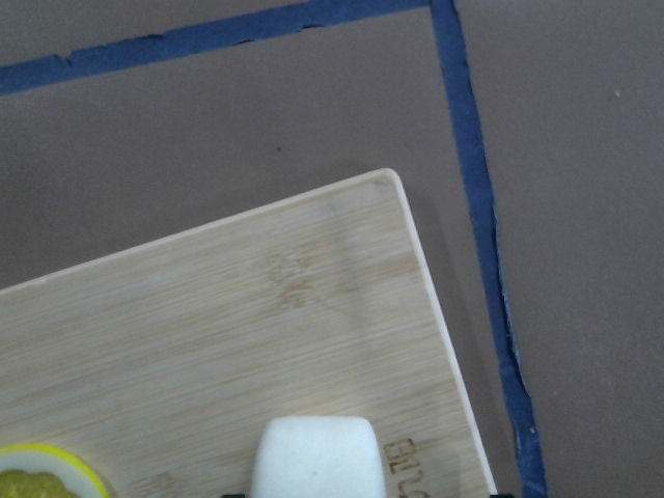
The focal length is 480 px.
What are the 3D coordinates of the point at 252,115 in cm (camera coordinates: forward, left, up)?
(17.2, 2.8, 4.8)

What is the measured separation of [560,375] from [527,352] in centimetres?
1.5

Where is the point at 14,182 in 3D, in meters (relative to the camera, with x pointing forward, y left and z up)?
(0.171, 0.114, 0.025)

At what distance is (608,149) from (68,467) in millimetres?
215

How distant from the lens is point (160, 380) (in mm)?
159

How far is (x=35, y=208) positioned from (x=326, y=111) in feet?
0.36

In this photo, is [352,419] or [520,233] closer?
[352,419]

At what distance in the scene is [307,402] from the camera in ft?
0.53

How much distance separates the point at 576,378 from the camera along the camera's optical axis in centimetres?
17.5

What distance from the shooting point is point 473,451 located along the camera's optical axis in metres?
0.16

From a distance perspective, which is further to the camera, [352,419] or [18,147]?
[18,147]

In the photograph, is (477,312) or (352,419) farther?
(477,312)

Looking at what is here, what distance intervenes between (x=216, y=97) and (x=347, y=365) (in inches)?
4.13

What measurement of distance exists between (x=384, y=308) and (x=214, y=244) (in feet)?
0.20

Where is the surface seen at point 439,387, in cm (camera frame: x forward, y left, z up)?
(16.1, -3.6, -4.6)

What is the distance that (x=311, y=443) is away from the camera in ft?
0.45

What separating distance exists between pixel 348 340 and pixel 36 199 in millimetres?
121

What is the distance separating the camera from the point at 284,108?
0.17 metres

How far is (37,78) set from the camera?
17.1cm

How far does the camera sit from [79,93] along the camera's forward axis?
17.1cm

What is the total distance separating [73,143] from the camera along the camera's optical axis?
0.563 feet
